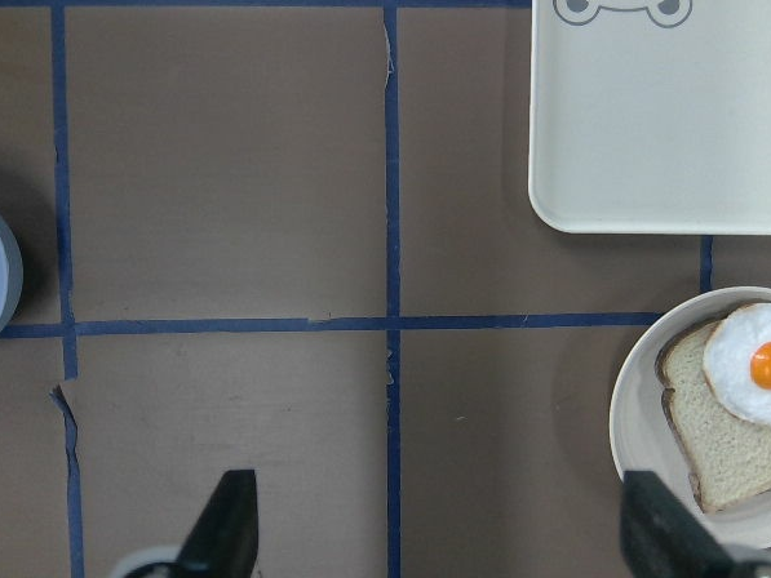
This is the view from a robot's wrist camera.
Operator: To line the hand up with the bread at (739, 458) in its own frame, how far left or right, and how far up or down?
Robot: Right by 248mm, down by 115mm
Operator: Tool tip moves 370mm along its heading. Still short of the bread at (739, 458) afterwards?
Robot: No
